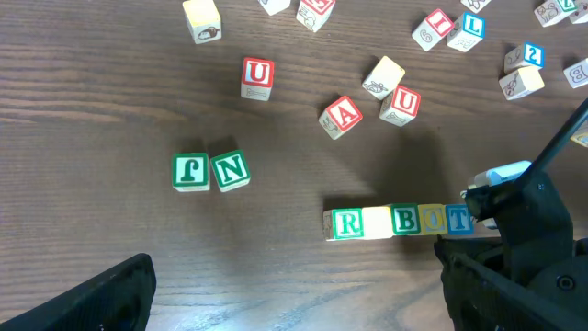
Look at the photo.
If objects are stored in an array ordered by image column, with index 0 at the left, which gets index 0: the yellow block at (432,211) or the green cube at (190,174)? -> The green cube.
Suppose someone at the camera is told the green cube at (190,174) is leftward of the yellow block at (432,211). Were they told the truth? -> Yes.
